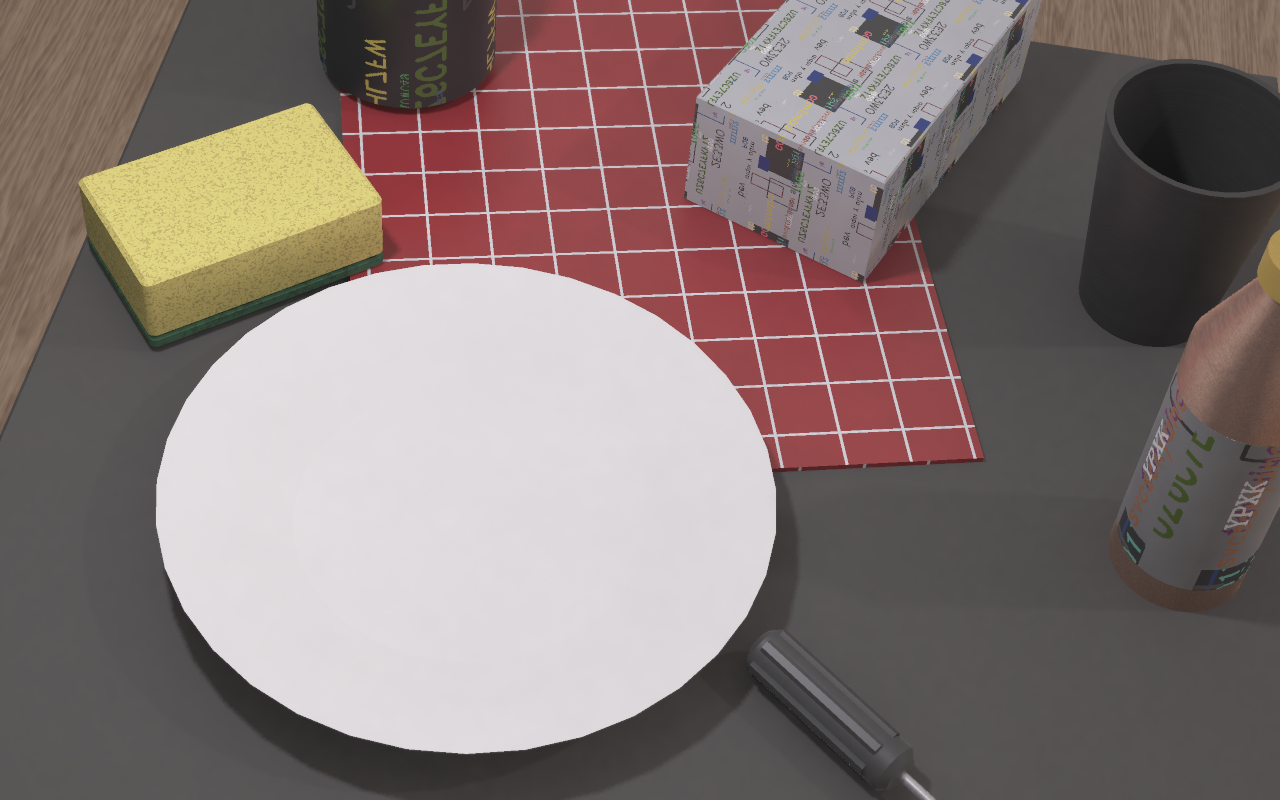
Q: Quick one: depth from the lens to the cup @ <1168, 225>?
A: 89.9 cm
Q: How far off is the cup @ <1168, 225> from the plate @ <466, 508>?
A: 31.6 cm
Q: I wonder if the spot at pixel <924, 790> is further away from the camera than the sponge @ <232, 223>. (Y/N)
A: N
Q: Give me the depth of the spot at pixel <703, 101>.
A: 95.3 cm
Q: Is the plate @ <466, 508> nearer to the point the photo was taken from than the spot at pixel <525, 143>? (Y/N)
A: Y
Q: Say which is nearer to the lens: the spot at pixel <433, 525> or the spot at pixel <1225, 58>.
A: the spot at pixel <433, 525>
